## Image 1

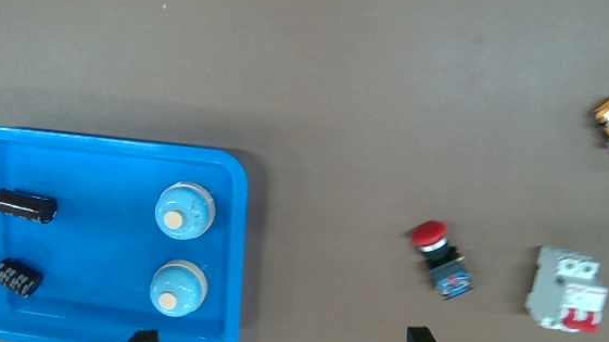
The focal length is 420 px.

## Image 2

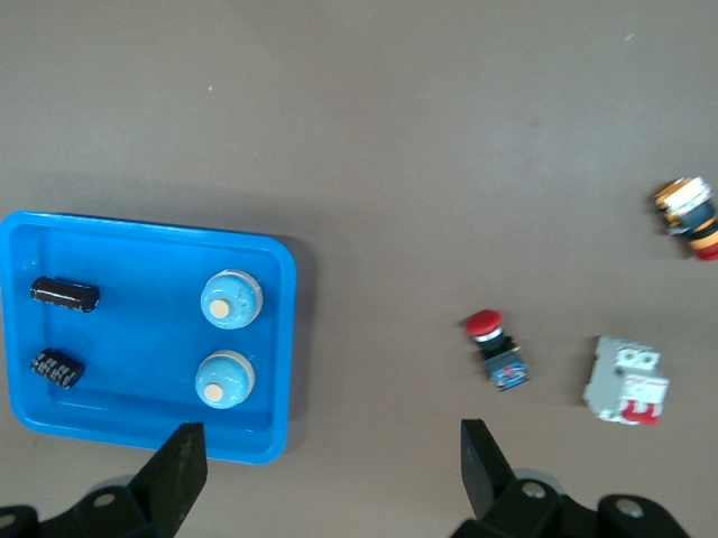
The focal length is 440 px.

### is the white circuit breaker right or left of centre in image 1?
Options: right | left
right

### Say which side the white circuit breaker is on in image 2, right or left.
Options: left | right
right

